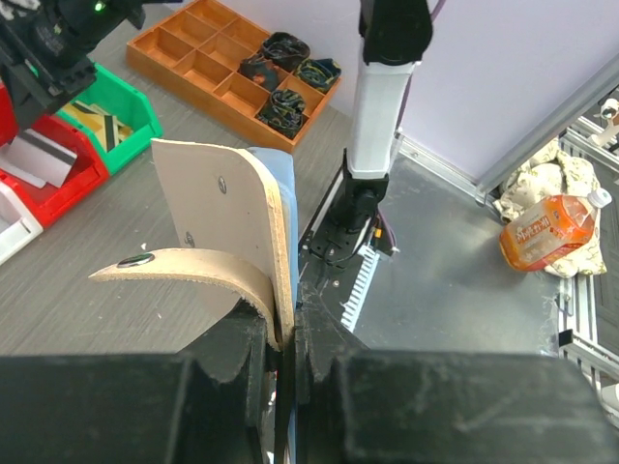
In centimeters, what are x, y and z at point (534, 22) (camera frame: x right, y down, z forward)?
(37.3, -34.8, 71.3)

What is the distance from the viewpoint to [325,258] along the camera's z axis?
26.83 inches

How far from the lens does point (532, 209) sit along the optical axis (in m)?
0.819

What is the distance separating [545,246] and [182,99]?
2.369 ft

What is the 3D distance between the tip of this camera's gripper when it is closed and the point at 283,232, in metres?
0.044

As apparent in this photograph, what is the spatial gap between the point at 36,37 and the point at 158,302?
0.334 m

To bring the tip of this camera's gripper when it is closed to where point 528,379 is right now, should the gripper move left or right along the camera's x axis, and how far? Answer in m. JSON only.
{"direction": "right", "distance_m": 0.028}

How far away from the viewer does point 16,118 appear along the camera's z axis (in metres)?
0.477

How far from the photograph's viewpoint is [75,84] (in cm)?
45.8

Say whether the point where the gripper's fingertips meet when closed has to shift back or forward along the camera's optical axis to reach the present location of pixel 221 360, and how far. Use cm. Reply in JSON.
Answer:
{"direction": "back", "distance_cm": 7.3}

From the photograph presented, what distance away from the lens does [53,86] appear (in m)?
0.434

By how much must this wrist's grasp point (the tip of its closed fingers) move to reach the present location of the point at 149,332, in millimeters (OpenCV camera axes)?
(-195, 110, 375)

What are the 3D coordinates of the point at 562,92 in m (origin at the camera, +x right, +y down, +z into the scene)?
(0.453, -0.251, 0.772)

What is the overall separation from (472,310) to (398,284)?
0.485ft

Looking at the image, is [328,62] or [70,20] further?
[328,62]

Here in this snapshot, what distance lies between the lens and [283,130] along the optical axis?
74.0cm

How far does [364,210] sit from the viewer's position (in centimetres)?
65.5

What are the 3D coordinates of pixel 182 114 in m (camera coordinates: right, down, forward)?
(-0.229, -0.211, 0.738)

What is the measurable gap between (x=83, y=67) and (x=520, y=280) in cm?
82.6

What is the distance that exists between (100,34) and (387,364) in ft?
1.616

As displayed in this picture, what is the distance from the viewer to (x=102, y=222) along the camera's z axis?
575 mm

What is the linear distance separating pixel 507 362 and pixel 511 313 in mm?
843

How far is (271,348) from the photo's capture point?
10.9 cm

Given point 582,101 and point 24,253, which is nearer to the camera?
point 24,253

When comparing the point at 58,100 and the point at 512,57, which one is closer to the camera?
the point at 58,100

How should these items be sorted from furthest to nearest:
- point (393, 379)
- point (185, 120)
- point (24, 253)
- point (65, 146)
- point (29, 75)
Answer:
1. point (185, 120)
2. point (65, 146)
3. point (24, 253)
4. point (29, 75)
5. point (393, 379)

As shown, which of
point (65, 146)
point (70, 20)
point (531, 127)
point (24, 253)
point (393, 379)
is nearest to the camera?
point (393, 379)
